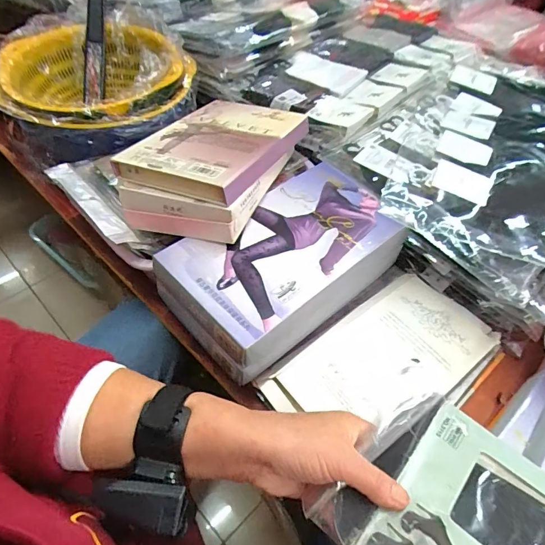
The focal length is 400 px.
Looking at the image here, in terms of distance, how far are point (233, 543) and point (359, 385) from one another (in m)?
0.556

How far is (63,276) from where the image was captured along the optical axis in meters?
1.092

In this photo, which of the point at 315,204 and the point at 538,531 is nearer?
the point at 538,531

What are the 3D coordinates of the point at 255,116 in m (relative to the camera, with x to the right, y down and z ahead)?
(-0.022, -0.206, 0.535)

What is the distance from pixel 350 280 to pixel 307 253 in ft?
0.190

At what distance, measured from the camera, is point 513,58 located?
102.2 centimetres

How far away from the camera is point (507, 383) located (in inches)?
19.18

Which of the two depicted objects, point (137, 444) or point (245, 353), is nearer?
point (137, 444)

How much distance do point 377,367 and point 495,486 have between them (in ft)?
0.536

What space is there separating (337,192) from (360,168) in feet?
0.204

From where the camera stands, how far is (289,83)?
619 millimetres

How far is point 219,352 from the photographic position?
0.399 metres

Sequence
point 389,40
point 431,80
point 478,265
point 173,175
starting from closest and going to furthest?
point 173,175
point 478,265
point 431,80
point 389,40

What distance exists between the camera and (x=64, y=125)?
521 mm

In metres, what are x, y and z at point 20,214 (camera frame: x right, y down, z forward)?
(-0.782, -0.181, 1.258)

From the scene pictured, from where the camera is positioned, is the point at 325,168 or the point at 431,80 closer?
the point at 325,168

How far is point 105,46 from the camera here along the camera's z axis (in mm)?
636

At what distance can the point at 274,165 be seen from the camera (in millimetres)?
488

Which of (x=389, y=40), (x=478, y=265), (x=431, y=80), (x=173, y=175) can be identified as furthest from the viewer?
(x=389, y=40)

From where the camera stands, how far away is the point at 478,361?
46.7cm

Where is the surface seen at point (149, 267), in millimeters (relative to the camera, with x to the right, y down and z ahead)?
(-138, -6, 454)

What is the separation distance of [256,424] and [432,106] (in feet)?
1.810

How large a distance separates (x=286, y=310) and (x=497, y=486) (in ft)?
0.710
